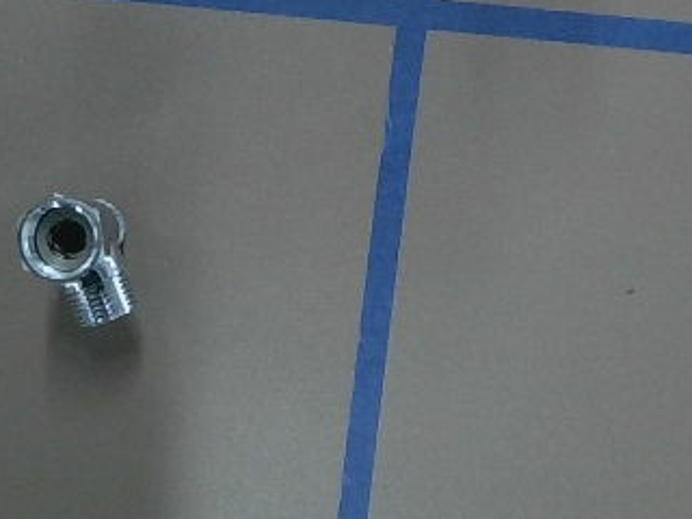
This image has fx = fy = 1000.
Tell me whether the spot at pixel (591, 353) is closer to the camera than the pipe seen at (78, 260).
No.
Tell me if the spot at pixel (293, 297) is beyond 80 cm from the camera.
No.
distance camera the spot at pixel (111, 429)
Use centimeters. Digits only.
34
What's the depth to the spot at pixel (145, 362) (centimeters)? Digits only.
34
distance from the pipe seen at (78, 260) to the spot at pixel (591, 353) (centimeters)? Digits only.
17
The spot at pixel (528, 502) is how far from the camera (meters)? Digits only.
0.35
